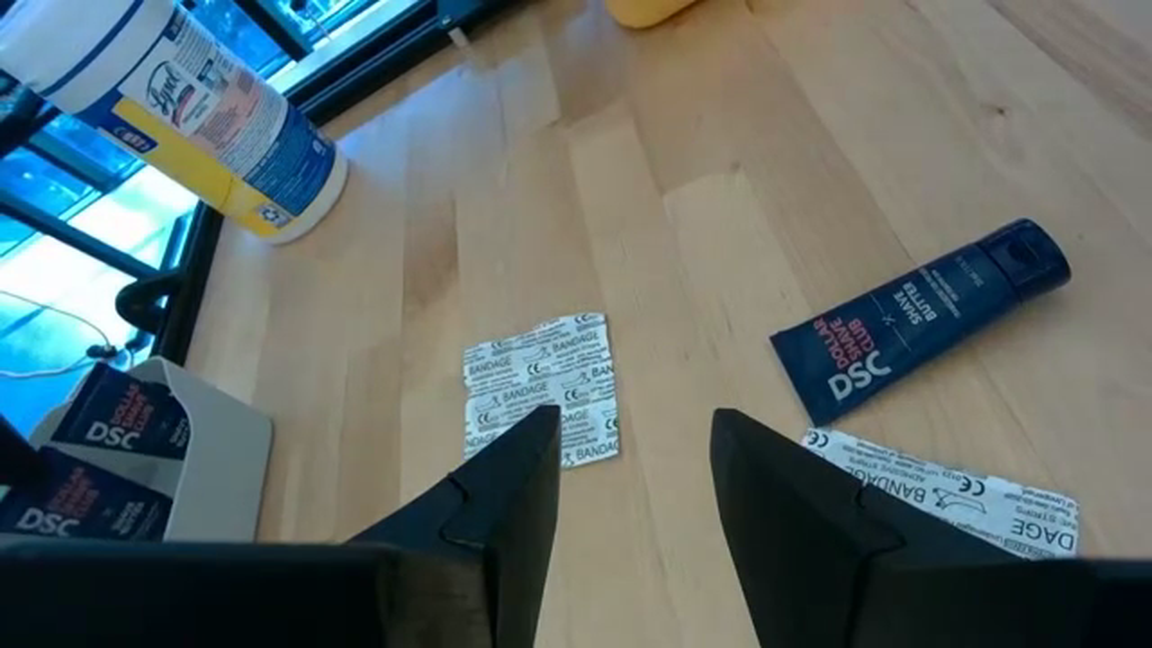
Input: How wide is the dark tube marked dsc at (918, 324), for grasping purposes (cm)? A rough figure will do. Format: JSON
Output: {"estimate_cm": 3}
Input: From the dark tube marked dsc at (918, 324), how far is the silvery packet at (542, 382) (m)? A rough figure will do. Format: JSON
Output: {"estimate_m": 0.18}
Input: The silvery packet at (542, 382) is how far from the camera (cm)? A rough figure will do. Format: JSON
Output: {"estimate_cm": 31}
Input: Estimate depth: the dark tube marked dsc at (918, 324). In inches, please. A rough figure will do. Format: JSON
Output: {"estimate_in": 9}
